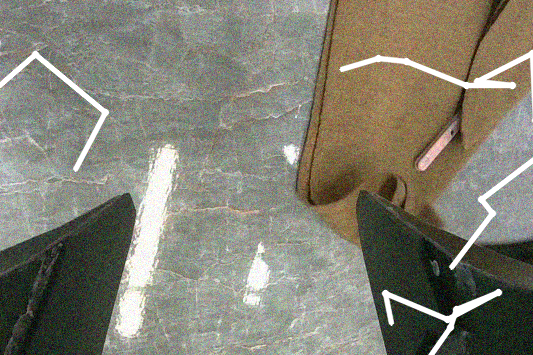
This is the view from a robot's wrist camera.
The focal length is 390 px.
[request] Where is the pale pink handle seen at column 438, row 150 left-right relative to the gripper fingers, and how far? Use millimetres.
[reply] right 199 mm
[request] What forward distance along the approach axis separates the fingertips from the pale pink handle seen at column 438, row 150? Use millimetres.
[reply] 179 mm
